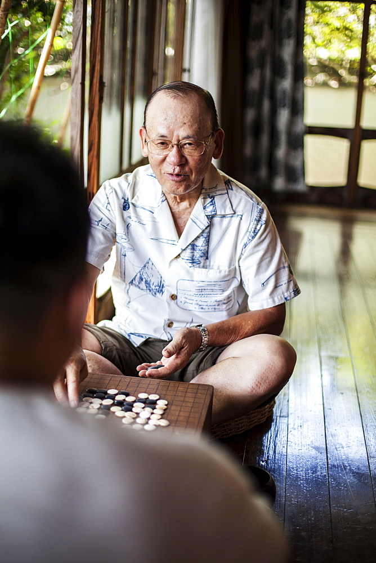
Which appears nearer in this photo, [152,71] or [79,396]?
[79,396]

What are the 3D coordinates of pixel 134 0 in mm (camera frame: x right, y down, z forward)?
(-287, -1504, 3201)

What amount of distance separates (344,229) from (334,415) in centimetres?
330

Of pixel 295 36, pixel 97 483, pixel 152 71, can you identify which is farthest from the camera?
pixel 295 36

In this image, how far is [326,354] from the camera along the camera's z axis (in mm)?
2658

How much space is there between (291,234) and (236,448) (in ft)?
10.7

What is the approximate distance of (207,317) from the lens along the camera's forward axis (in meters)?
1.89

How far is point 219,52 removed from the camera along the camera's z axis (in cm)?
526

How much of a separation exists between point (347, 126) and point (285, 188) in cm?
87

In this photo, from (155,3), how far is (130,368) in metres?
2.66

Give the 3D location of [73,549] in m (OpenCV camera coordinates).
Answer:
(-0.10, 0.24, 0.53)

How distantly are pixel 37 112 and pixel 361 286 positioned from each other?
242 centimetres

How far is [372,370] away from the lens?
8.21ft

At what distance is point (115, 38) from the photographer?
2.86 metres

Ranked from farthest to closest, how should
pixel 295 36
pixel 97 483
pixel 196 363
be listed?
pixel 295 36 > pixel 196 363 > pixel 97 483

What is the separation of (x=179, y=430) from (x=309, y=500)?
0.65 metres

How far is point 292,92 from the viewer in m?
5.99

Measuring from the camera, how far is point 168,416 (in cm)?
125

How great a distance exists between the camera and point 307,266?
4070mm

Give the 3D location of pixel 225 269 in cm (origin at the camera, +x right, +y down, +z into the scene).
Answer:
(12, -4, 187)

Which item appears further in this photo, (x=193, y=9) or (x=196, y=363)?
(x=193, y=9)

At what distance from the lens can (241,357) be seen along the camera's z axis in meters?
1.78

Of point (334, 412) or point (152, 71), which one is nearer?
point (334, 412)
